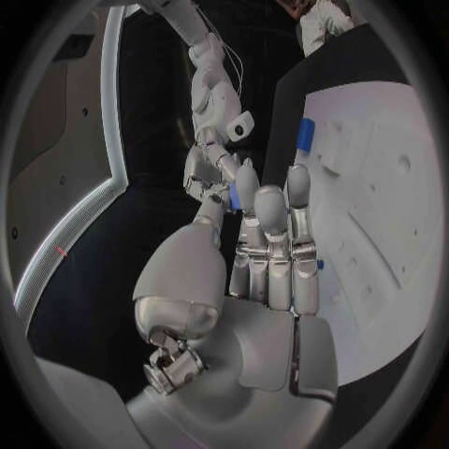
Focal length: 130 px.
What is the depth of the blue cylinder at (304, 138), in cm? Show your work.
True size ≈ 5.9 cm
Edge pixels: (302, 150), (308, 118)
Apparent size = sqrt((308 - 302)^2 + (150 - 118)^2) = 33 px
Depth = focal length * true size / apparent size = 130 * 5.9 / 33 = 23.2 cm
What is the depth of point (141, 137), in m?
1.31
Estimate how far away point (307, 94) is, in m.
0.23
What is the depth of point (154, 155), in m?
1.37
